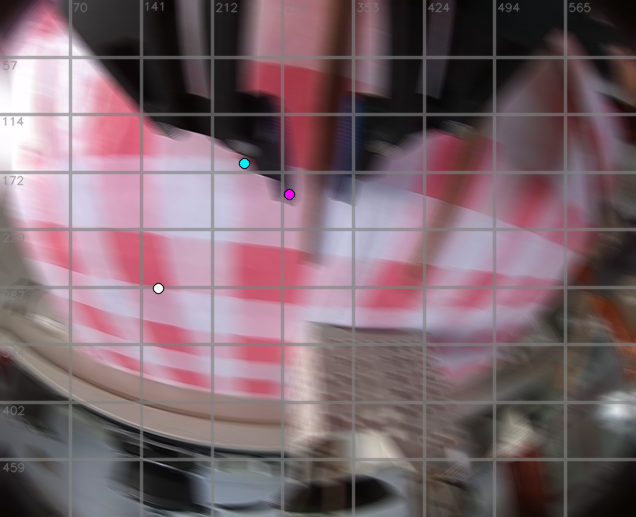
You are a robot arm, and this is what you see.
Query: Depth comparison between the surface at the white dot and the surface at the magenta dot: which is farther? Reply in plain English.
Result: Probably the surface at the white dot.
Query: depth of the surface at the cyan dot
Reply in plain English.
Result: Roughly 131 mm from the viewpoint.
